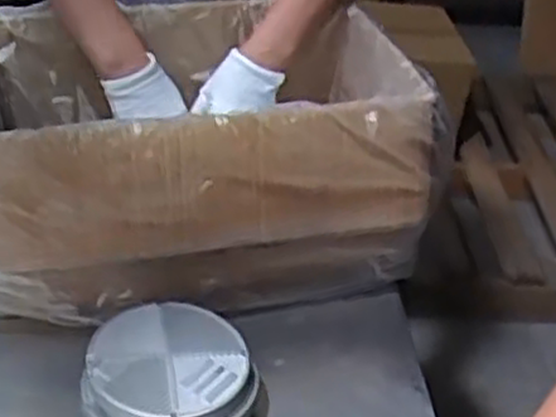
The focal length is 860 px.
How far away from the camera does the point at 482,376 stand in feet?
5.789

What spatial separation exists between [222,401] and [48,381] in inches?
7.19

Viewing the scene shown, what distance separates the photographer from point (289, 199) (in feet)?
2.620

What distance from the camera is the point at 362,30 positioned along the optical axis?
0.959m

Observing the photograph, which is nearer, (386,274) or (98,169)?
(98,169)

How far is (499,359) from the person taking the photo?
179.5 centimetres

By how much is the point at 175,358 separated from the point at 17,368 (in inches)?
6.42

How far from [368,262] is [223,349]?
0.199 meters

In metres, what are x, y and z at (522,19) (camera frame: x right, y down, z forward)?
(0.698, -0.542, 2.561)

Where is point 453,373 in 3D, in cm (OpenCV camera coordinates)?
(34.6, 32.9, 174.2)

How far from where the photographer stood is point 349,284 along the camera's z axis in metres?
0.893

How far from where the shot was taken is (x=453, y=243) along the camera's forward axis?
1754 millimetres

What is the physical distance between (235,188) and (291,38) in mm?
226

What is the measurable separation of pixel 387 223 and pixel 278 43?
23.5 cm

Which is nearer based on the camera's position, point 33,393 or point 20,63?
point 33,393

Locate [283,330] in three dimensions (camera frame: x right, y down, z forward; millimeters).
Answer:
(5, 121, 854)

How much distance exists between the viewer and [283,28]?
92.4cm

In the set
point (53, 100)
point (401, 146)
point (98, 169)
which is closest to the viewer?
point (98, 169)

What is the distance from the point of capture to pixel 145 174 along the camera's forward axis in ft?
2.475

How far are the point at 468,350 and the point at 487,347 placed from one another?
0.049 meters

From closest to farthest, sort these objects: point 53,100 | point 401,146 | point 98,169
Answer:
point 98,169
point 401,146
point 53,100

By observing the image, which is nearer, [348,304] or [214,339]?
[214,339]

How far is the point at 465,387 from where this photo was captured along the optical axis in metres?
1.751
